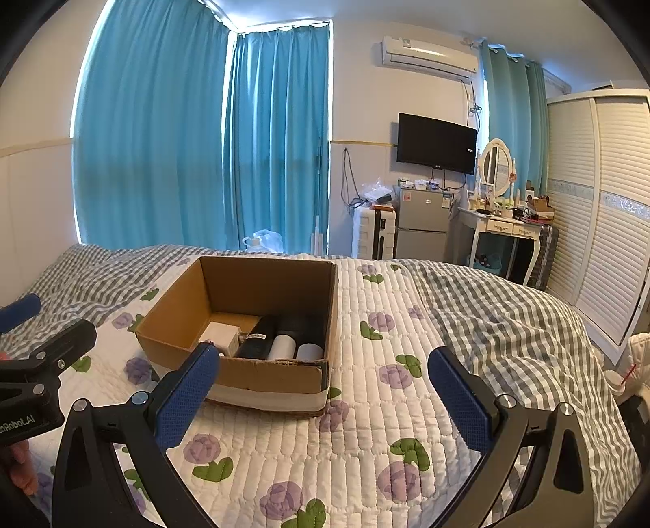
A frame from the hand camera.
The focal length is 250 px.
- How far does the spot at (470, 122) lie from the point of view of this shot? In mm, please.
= 1684
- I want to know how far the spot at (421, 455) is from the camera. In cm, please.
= 18.8
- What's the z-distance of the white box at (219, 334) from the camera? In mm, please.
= 334
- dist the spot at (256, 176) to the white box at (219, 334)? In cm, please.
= 209.9
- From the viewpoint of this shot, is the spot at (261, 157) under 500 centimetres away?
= Yes.
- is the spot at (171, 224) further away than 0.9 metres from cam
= Yes.
